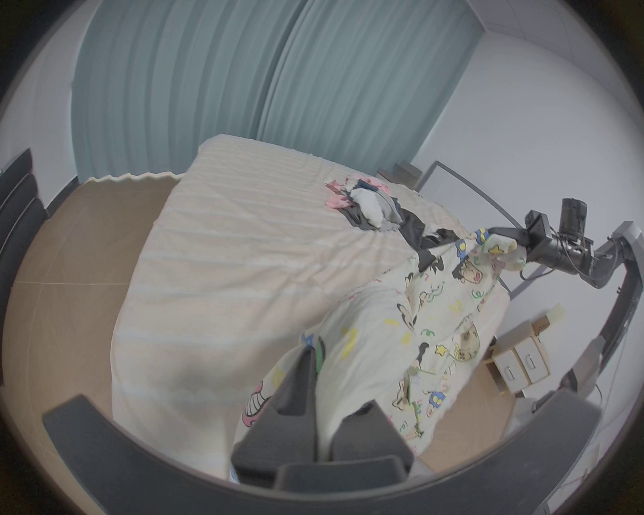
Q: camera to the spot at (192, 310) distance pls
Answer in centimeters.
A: 22.0 cm
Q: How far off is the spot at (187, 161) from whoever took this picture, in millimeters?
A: 1050 mm
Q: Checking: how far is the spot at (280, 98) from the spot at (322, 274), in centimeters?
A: 135.1 cm
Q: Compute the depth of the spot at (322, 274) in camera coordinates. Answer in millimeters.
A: 374 mm
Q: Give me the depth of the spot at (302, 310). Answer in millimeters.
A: 294 mm
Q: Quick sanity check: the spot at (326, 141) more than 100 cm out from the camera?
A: Yes
